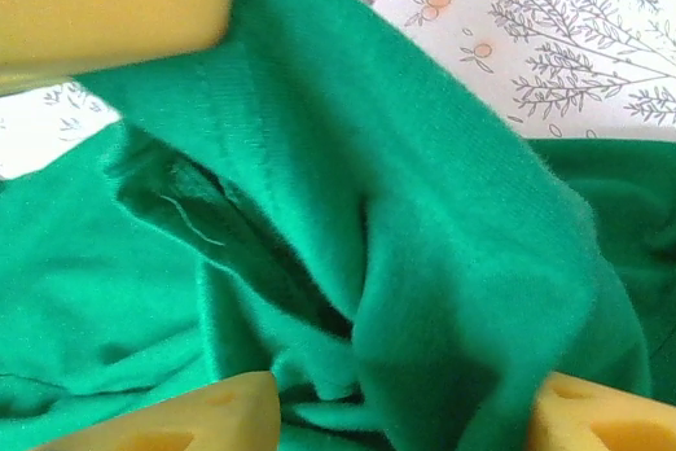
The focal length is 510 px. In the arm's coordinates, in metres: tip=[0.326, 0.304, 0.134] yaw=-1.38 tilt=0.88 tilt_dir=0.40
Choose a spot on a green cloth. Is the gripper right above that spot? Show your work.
Green cloth: pixel (303, 208)
Where the gripper would land: (464, 407)
Error right in the image ≈ -0.007 m
Error up in the image ≈ 0.027 m
Image right, in the arm's axes = (cos(yaw), sin(yaw)) = (cos(-1.38), sin(-1.38)) = (0.190, -0.982)
Image up, in the arm's axes = (-sin(yaw), cos(yaw)) = (0.982, 0.190)
Move = error right × image right + error up × image up = -0.007 × (0.190, -0.982) + 0.027 × (0.982, 0.190) = (0.025, 0.012) m
New position = tip + move = (0.326, 0.304) + (0.025, 0.012) = (0.351, 0.316) m
Length of the move = √(0.025² + 0.012²) = 0.028 m
Lined up (within 0.02 m)? 0.028 ≥ 0.02, so no
